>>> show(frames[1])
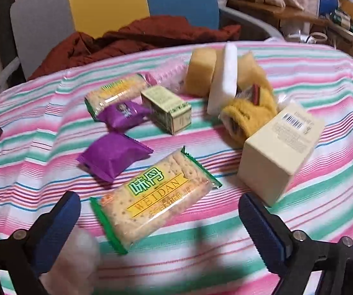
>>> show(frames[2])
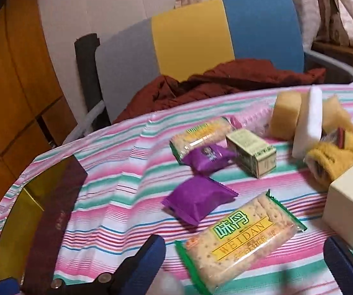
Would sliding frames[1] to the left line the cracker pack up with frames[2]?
No.

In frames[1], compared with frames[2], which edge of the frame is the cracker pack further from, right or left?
Right.

